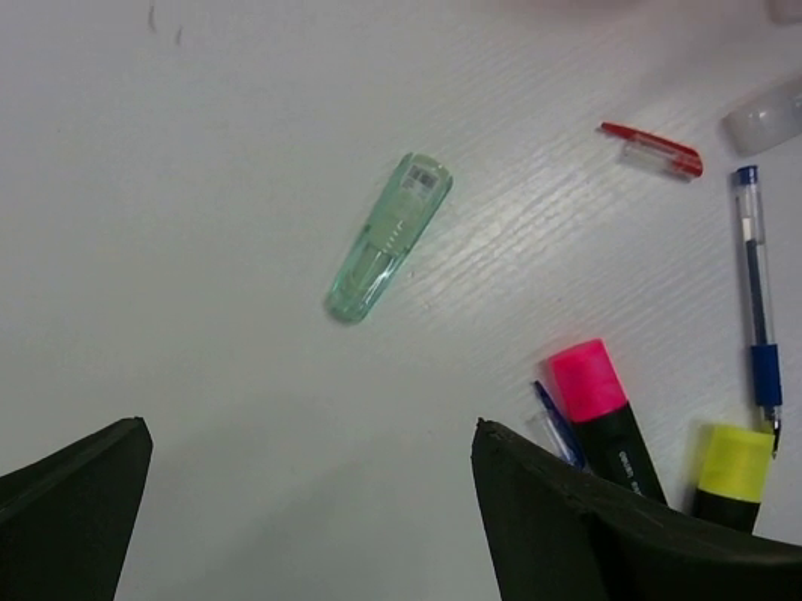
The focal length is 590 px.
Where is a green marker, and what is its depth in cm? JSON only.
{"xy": [389, 235], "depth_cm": 27.7}
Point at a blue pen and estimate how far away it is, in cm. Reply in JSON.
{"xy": [756, 294], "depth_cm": 27.7}
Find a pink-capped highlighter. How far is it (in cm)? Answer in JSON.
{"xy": [593, 395], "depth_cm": 27.0}
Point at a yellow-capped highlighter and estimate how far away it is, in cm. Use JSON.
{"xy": [733, 469], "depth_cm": 26.8}
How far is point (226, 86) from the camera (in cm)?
29.3
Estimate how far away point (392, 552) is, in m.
0.293
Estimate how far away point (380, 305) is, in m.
0.290
